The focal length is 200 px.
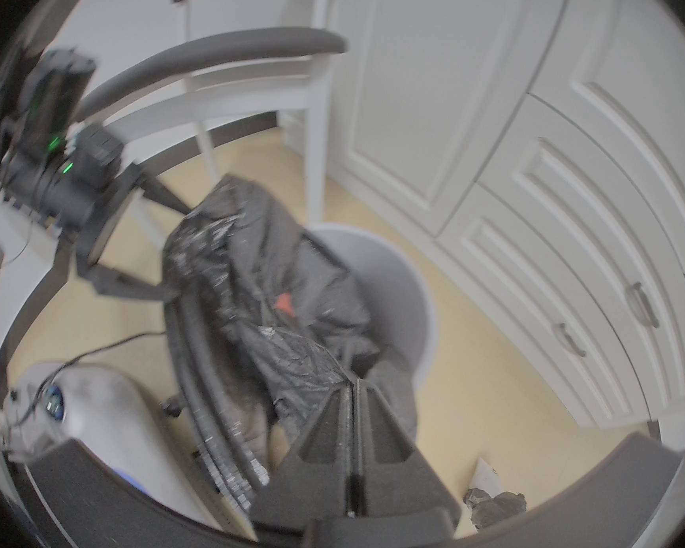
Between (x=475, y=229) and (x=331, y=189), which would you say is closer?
(x=475, y=229)

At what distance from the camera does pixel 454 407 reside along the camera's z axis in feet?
1.166

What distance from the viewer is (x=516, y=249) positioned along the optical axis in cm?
32.2

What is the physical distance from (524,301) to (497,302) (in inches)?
2.80

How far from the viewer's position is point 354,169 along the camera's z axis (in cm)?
57.0

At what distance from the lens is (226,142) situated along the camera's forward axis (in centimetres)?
81.5

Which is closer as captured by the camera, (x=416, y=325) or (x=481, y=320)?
(x=416, y=325)

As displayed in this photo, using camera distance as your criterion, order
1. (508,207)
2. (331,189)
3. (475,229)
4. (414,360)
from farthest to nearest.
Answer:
(331,189) > (475,229) > (508,207) > (414,360)

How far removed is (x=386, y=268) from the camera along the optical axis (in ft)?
0.848

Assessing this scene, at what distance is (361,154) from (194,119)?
1.426 feet

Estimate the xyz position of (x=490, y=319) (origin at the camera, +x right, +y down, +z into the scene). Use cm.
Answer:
(39.8, 12.1, 46.7)

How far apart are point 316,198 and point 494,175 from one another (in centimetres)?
32.2

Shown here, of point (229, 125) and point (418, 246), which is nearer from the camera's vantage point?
point (418, 246)

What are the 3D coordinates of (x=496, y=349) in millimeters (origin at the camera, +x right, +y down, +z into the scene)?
(396, 192, 427)

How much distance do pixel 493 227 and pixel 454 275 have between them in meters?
0.185

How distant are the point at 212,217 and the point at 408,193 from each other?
0.442 meters

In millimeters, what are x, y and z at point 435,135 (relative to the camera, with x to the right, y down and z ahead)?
(181, -274, 336)

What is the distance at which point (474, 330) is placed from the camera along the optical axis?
0.451m

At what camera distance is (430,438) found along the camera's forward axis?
0.321m

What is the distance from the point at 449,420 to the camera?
0.341m

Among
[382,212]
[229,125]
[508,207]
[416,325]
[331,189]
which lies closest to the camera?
[416,325]

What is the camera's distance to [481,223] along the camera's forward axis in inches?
14.25

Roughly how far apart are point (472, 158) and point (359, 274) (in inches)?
11.90
